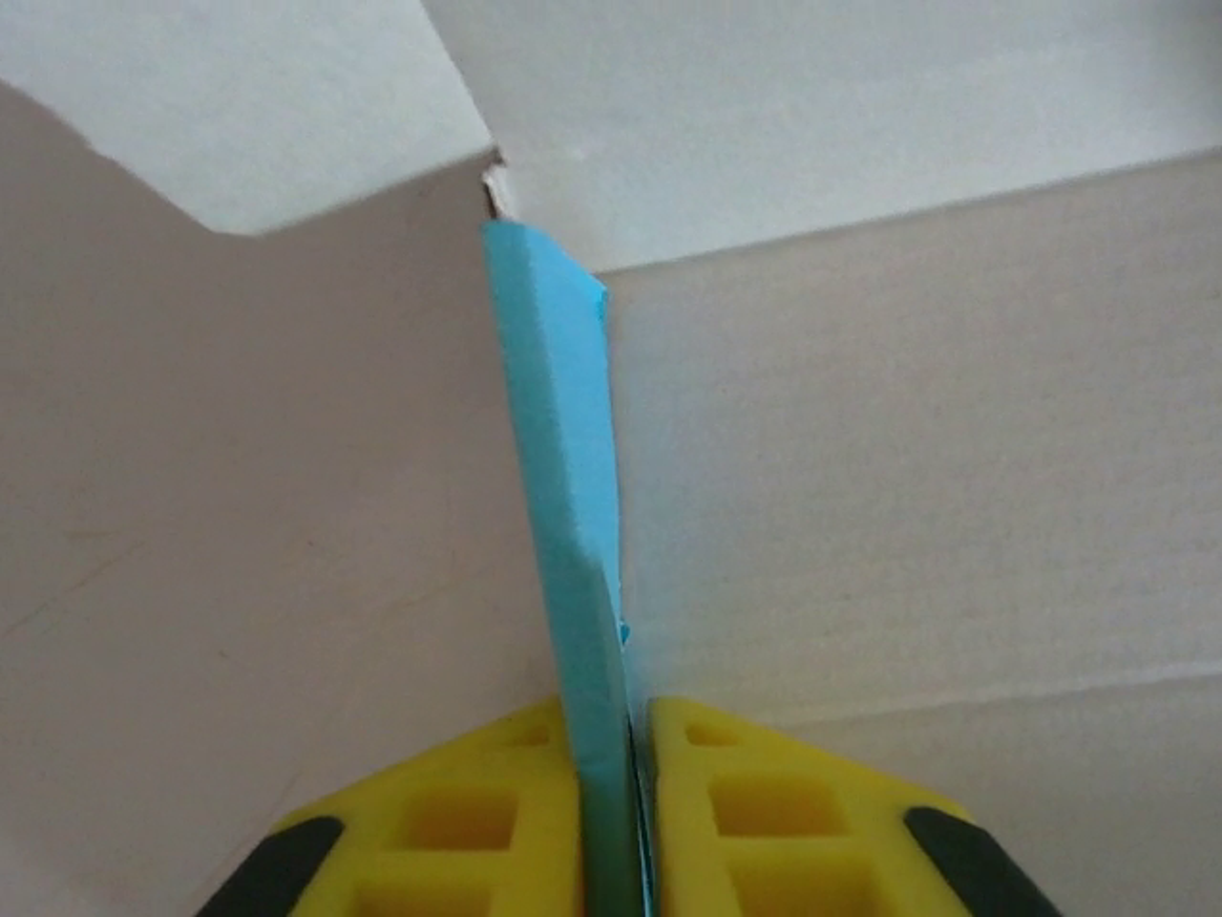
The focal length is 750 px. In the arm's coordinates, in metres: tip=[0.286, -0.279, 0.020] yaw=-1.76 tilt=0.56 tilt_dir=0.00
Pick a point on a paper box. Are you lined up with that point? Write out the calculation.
Paper box: at (564, 518)
Going straight down, the gripper lands at: (624, 737)
Offset right in the image ≈ -0.003 m
Offset up in the image ≈ 0.027 m
Image right, in the arm's axes = (cos(yaw), sin(yaw)) = (cos(-1.76), sin(-1.76)) = (-0.188, -0.982)
Image up, in the arm's axes = (-sin(yaw), cos(yaw)) = (0.982, -0.188)
Move = offset right × image right + offset up × image up = -0.003 × (-0.188, -0.982) + 0.027 × (0.982, -0.188) = (0.027, -0.002) m
Target = tip + move = (0.286, -0.279) + (0.027, -0.002) = (0.313, -0.281) m
Length of the move = √(0.027² + (-0.002)²) = 0.027 m
Lined up (within 0.02 m)? 0.027 ≥ 0.02, so no
